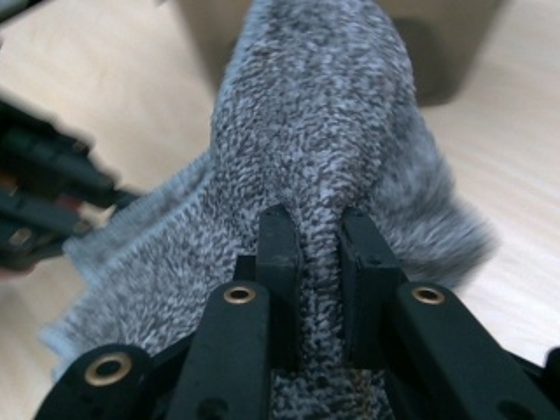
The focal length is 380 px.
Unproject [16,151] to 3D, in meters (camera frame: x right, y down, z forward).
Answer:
(-0.113, -0.025, 0.161)

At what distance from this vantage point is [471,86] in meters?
0.293

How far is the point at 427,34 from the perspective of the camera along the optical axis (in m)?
0.237

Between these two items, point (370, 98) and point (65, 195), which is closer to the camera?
point (370, 98)

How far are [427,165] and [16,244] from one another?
0.492ft

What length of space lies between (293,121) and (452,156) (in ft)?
0.630

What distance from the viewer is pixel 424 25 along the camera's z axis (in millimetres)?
230

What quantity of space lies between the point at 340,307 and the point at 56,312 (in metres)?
0.208

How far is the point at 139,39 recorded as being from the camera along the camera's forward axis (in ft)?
1.200

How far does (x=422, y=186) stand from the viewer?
12.5cm

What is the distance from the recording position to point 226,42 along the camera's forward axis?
0.248 m

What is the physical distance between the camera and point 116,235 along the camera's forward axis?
0.453 feet

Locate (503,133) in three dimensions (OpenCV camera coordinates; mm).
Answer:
(157, -54, 267)

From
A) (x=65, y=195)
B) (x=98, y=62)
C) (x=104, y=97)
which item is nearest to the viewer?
(x=65, y=195)

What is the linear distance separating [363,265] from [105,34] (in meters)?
0.401

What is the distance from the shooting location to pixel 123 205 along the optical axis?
17.8 centimetres

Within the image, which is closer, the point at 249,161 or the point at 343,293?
the point at 343,293

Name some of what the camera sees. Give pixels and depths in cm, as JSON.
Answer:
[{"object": "grey towel", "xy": [319, 147], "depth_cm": 10.1}]
